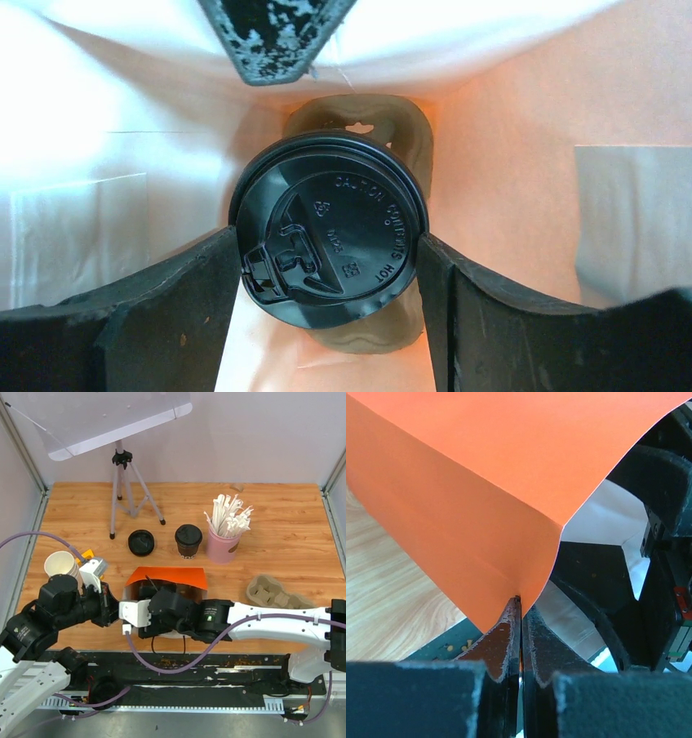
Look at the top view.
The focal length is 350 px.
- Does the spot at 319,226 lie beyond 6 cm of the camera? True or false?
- true
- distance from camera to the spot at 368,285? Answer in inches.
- 5.7 in
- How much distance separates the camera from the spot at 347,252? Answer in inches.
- 5.6 in
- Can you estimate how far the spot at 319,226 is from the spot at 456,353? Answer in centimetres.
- 6.8 cm
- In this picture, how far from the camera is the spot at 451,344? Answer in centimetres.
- 9.9 cm
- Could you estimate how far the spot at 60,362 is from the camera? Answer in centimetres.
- 5.6 cm
